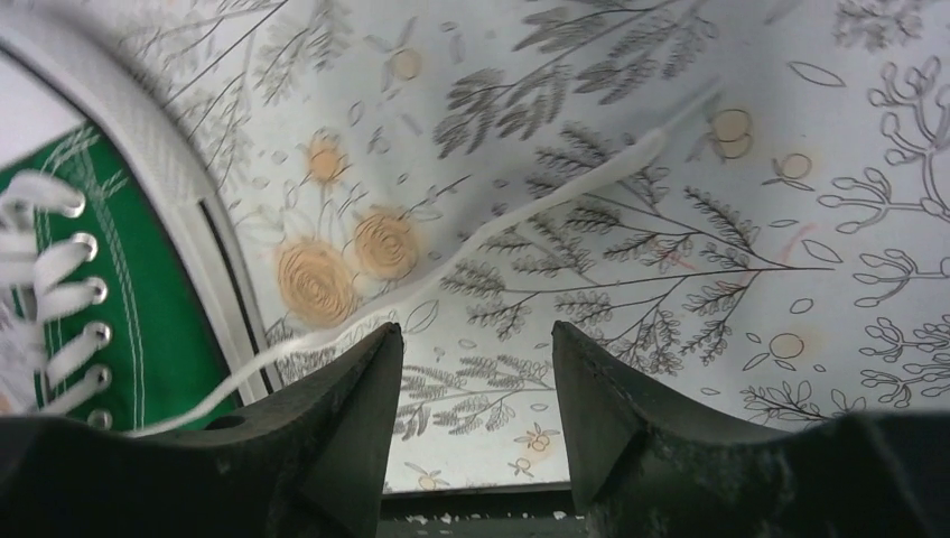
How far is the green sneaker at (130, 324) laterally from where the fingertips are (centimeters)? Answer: left 13.9
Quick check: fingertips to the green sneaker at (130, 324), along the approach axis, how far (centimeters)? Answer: 2.6
